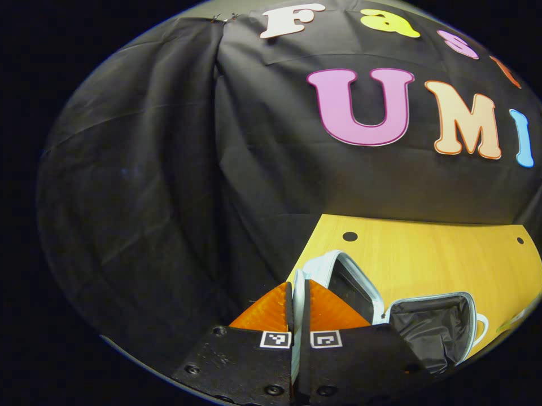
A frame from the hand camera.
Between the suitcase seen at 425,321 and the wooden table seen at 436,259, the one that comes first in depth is the suitcase.
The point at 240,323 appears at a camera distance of 7.9 cm.
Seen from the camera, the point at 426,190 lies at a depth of 44.7 cm.
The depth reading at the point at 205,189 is 64.3 cm.
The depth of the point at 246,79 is 51.0 cm.
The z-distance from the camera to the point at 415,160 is 41.9 cm.
